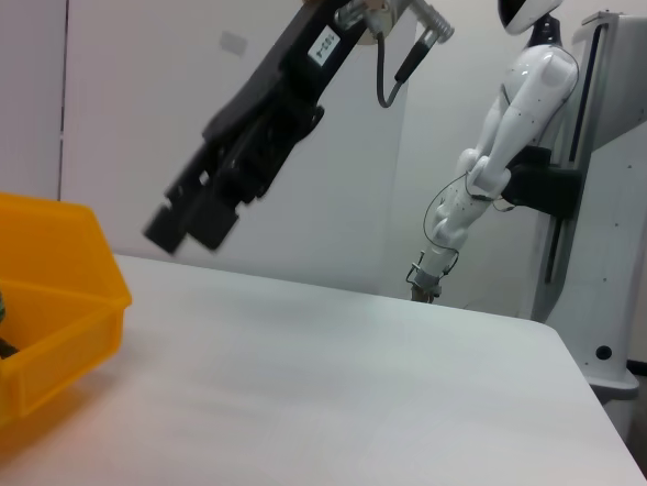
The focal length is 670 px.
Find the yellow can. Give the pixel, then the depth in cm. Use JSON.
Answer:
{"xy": [41, 294], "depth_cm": 46.7}

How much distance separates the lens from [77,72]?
0.788 meters

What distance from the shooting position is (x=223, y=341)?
58.2cm

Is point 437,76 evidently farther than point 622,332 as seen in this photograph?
Yes

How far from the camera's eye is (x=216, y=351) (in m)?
0.558

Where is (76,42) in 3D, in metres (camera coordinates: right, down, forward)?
(-0.286, -0.233, 0.780)

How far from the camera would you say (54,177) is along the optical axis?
0.812m

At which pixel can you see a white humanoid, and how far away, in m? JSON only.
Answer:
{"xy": [515, 140], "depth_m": 1.793}

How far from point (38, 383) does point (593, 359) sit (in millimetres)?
1883

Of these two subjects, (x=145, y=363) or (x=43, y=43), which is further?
(x=43, y=43)

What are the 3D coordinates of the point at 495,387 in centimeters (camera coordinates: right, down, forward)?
(14.1, 11.9, 55.2)

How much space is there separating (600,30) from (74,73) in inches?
60.30

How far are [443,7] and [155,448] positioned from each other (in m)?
2.386

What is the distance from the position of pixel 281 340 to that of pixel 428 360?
0.432 feet

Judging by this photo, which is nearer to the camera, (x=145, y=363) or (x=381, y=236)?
(x=145, y=363)

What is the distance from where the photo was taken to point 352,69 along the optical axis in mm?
752

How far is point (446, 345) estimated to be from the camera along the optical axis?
0.635m

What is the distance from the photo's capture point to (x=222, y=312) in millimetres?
654

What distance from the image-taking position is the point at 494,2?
8.136ft
